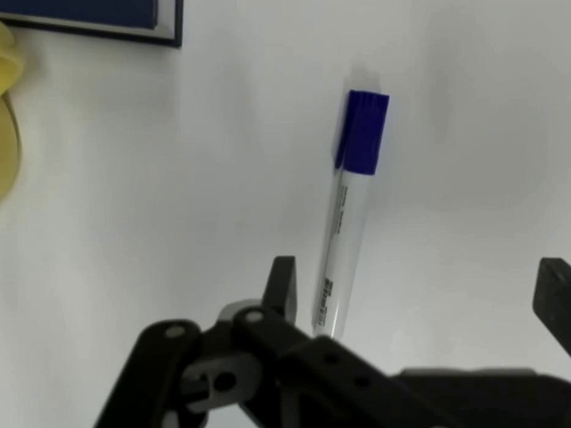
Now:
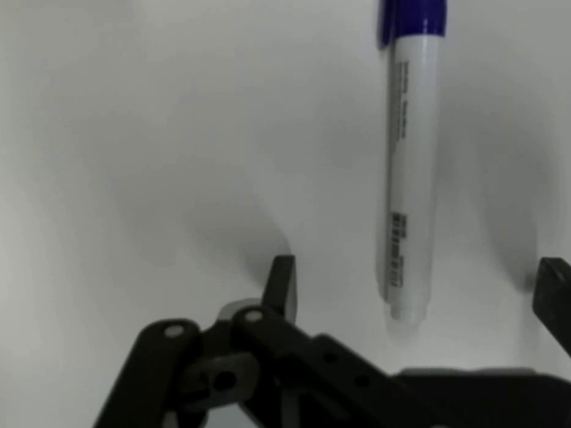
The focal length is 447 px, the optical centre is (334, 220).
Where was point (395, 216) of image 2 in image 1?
[326, 281]
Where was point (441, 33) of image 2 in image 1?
[371, 173]
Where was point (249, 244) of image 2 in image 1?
[227, 281]
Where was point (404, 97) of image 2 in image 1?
[342, 208]
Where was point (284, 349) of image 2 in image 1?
on the gripper
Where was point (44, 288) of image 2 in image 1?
[84, 289]
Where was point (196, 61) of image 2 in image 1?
[209, 160]
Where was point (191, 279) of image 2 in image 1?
[185, 298]
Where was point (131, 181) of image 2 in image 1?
[154, 229]
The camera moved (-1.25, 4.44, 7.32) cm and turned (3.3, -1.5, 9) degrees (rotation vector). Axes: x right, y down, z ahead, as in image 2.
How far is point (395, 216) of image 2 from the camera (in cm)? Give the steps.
Same point in image 1: (326, 281)
Lens distortion: small
Corrected for the turn = (326, 281) rotated by (-3.3, 1.5, -9) degrees = (349, 307)
Parallax in y = 307 − 216 = 91 px
Pixels from centre = 307 − 220 = 87 px
Depth = (focal length × move down − pixels from centre × move ahead) / parallax = (447 × 4.44 − 87 × 7.32) / 91 = (1984.68 − 636.84) / 91 = 1347.84 / 91 = 14.8 cm
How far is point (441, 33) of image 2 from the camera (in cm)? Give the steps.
Same point in image 1: (371, 173)
Lens distortion: small
Corrected for the turn = (371, 173) rotated by (-3.3, 1.5, -9) degrees = (377, 193)
Parallax in y = 193 − 33 = 160 px
Pixels from centre = 193 − 220 = -27 px
Depth = (focal length × move down − pixels from centre × move ahead) / parallax = (447 × 4.44 − (-27) × 7.32) / 160 = (1984.68 − (-197.64)) / 160 = 2182.32 / 160 = 13.6 cm
